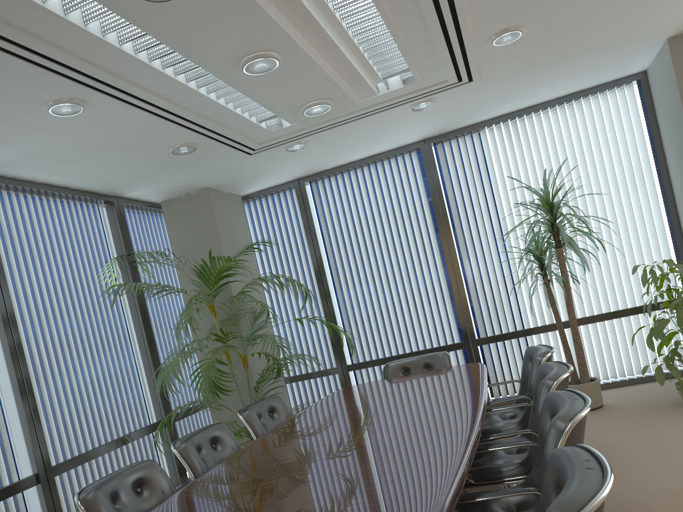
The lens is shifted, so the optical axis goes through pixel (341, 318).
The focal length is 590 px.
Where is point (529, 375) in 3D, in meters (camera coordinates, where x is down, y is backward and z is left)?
(0.38, -3.91, -1.25)

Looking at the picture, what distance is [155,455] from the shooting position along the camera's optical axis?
226 inches

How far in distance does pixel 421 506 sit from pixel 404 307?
4903 mm

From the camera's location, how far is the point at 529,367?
4299 mm

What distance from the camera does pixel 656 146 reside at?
5.79m

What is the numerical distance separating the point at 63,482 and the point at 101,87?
303cm

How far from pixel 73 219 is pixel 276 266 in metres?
2.47

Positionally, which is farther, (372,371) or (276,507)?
(372,371)

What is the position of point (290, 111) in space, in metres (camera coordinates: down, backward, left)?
(-1.43, -4.06, 0.35)

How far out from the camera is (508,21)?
12.7 feet

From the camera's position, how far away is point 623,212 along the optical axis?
237 inches

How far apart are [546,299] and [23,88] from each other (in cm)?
426

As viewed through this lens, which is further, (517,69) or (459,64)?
(517,69)

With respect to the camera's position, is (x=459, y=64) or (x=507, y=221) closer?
(x=459, y=64)

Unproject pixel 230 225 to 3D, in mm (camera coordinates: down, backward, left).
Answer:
(-1045, -6612, 1248)

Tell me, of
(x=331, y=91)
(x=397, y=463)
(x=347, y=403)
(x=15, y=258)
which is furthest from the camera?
(x=15, y=258)

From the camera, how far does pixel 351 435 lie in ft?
10.7

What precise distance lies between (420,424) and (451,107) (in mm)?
3497

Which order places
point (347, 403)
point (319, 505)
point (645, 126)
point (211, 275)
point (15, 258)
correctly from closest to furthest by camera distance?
point (319, 505) → point (347, 403) → point (15, 258) → point (211, 275) → point (645, 126)

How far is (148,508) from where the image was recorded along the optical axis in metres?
3.21

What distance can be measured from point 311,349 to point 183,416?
1.74m

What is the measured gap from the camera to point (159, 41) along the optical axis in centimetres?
292

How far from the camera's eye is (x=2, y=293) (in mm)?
4322
